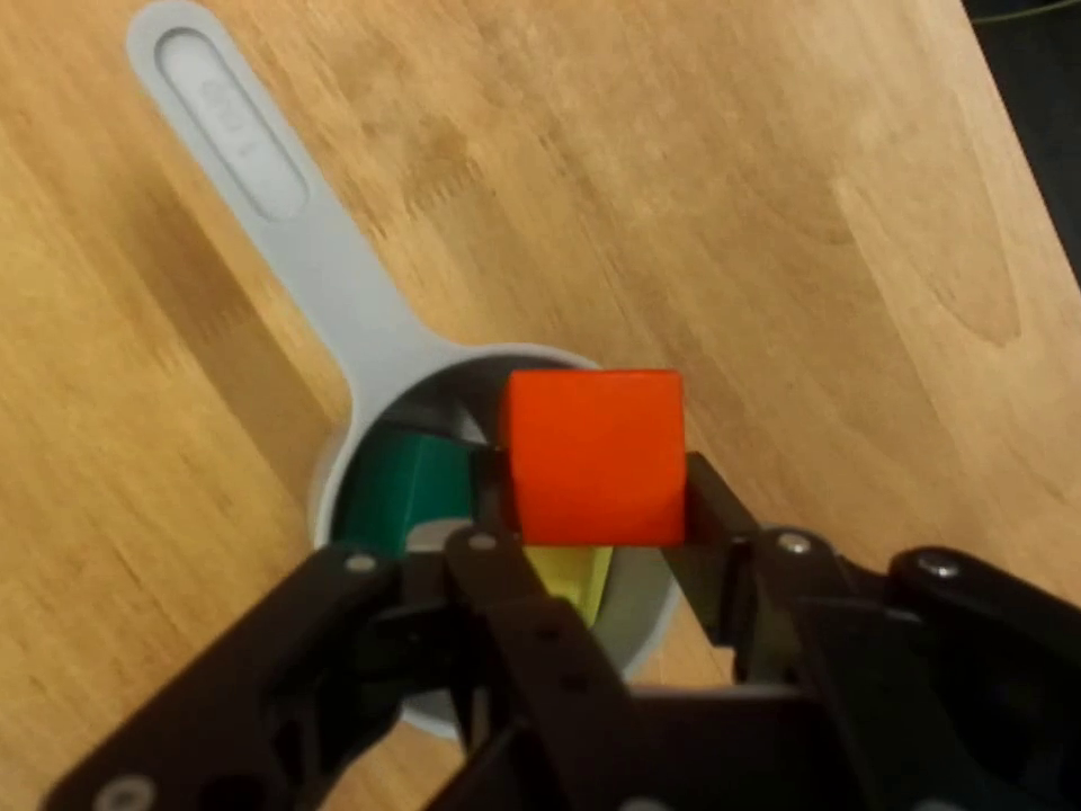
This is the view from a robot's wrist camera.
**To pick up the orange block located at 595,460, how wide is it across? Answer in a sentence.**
For the orange block located at 595,460, the width is 1.3 in.

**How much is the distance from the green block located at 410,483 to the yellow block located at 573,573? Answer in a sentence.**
The real-world distance between the green block located at 410,483 and the yellow block located at 573,573 is approximately 1.6 in.

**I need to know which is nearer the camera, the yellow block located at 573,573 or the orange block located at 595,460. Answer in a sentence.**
From the camera's viewpoint, the closer of the yellow block located at 573,573 and the orange block located at 595,460 is the orange block.

